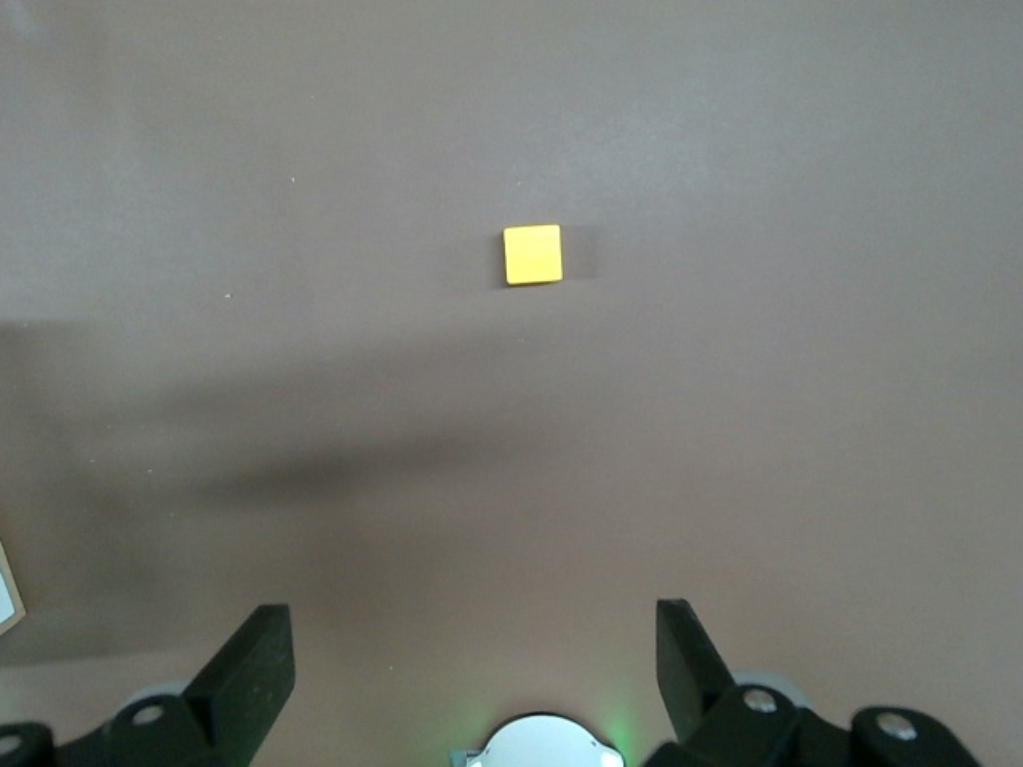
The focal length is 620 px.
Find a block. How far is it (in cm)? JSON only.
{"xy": [533, 254], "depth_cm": 56.8}
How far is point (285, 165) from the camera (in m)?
0.590
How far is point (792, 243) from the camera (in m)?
0.591
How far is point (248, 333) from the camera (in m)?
0.630
